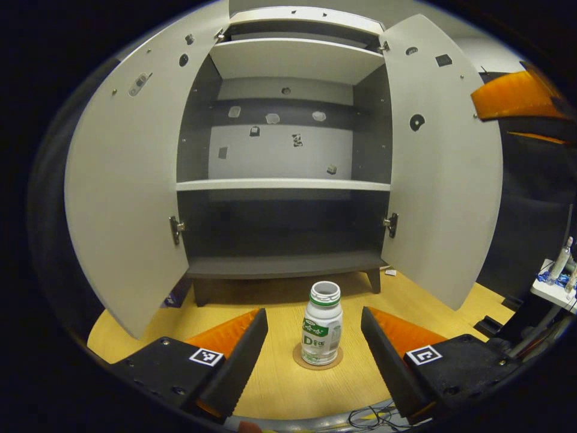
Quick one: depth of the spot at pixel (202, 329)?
31.9 cm
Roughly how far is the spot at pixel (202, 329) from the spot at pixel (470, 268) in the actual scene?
51.4 cm
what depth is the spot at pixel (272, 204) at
60.3 cm
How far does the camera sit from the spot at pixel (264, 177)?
62.1 cm
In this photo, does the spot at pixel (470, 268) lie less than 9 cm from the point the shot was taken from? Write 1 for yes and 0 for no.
0
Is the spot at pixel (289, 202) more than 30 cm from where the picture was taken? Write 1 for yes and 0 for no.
1
